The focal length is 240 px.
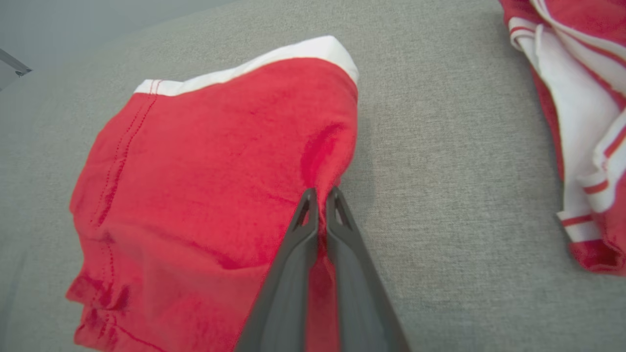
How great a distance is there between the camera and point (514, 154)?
0.138 meters

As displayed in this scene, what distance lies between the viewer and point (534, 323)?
0.108 m

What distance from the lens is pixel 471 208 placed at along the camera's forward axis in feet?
0.435

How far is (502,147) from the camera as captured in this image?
141 millimetres

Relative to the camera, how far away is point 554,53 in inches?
5.39

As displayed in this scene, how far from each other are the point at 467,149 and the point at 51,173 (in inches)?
14.50

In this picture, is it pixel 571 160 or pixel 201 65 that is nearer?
pixel 571 160

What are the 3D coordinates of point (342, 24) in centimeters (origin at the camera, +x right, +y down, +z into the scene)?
(2.8, -13.9, 21.8)

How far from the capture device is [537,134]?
0.140 meters

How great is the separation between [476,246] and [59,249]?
0.301 m

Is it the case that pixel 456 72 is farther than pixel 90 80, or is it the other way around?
pixel 90 80

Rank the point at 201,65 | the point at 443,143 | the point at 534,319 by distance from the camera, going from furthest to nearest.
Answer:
1. the point at 201,65
2. the point at 443,143
3. the point at 534,319

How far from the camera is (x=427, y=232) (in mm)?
133

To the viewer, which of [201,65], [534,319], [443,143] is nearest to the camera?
[534,319]

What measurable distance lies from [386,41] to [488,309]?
0.196 metres

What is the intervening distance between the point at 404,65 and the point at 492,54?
63mm

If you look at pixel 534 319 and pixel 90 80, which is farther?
pixel 90 80

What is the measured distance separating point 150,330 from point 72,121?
0.261 m

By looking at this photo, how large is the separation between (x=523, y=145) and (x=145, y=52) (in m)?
0.386

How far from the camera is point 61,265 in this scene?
182 millimetres

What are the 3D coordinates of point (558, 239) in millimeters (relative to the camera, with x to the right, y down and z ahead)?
(126, 33, 117)

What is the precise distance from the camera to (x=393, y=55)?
0.616 feet

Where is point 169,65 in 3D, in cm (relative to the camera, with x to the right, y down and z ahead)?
(-15.3, -11.9, 25.5)
